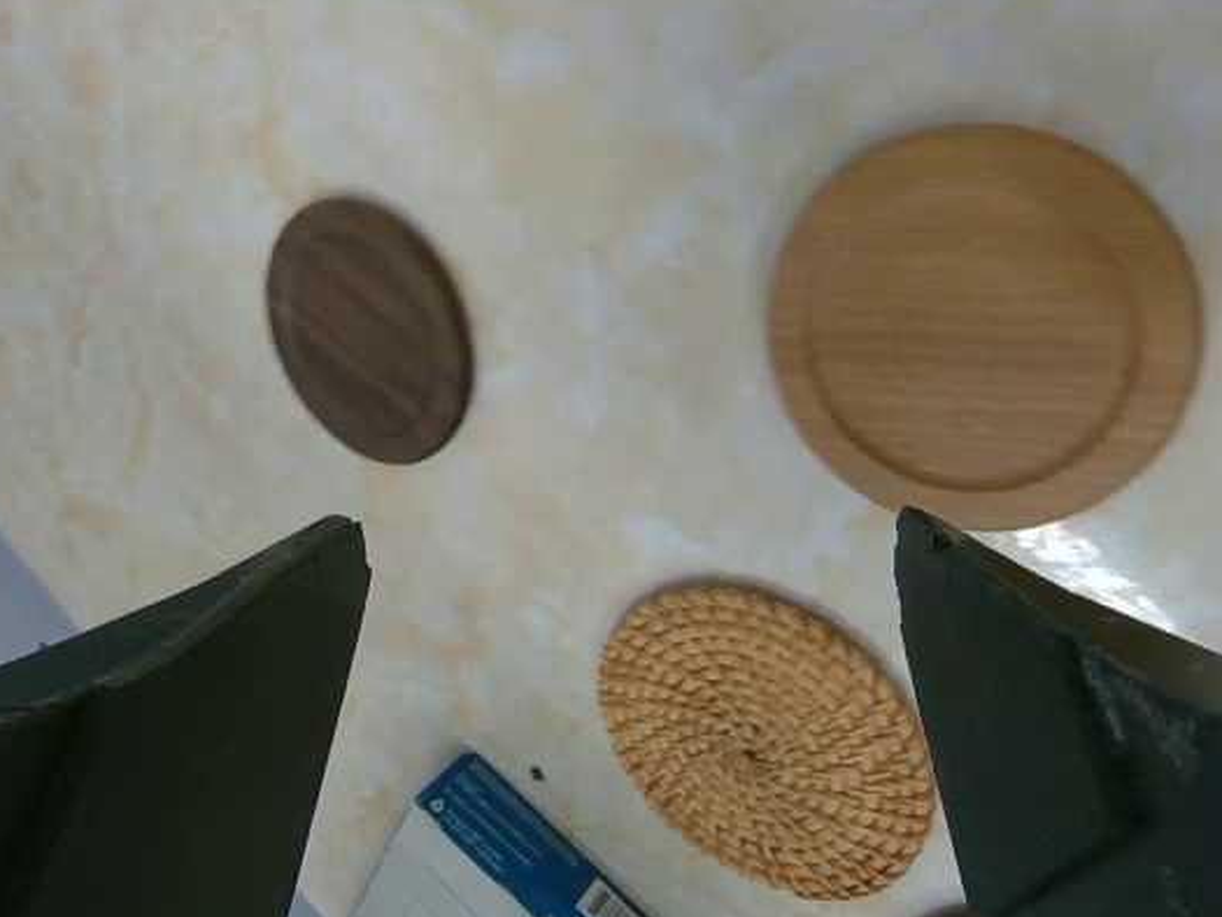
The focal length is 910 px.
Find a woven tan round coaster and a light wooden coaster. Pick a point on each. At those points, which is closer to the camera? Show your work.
Woven tan round coaster: at (764, 734), depth: about 26.7 cm
Light wooden coaster: at (988, 320), depth: about 19.4 cm
Comparison: 19.4 < 26.7
Answer: light wooden coaster
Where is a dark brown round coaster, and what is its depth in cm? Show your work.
Location: (361, 301)
Edge pixels: (316, 204), (425, 456)
Apparent size = sqrt((425 - 316)^2 + (456 - 204)^2) = 275 px
Physical size: about 8.9 cm
Distance = focal length * physical size / apparent size = 910 * 8.9 / 275 = 29.5 cm
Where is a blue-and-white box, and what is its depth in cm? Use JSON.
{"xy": [480, 890], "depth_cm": 32.8}
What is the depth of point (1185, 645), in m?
0.090
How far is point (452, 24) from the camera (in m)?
0.244
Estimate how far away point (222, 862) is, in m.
0.099
